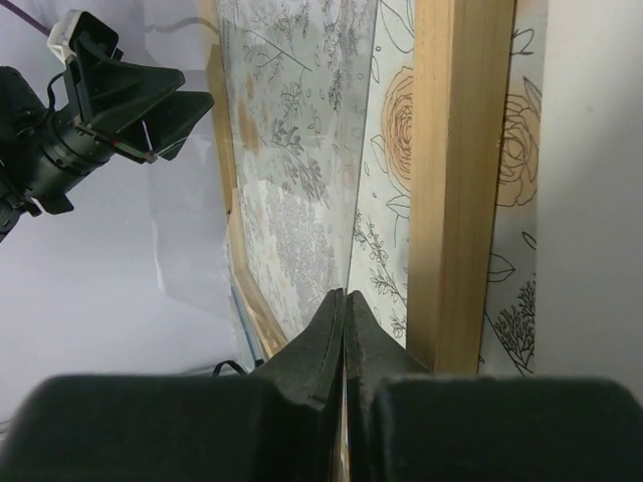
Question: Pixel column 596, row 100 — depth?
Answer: about 7.3 cm

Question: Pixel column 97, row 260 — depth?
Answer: about 61.1 cm

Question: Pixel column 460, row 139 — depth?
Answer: about 9.4 cm

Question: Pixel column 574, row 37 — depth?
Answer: about 7.5 cm

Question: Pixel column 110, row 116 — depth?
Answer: about 36.0 cm

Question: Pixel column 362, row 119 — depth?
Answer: about 16.5 cm

